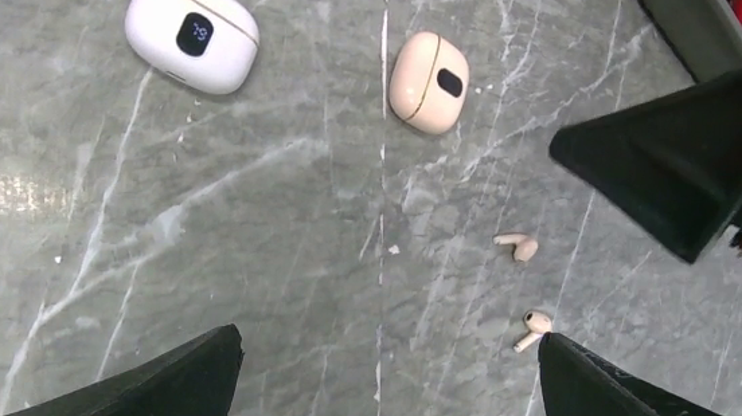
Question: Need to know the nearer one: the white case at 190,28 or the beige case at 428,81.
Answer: white case

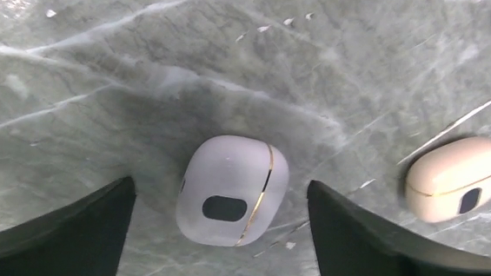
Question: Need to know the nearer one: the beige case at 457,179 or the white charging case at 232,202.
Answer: white charging case

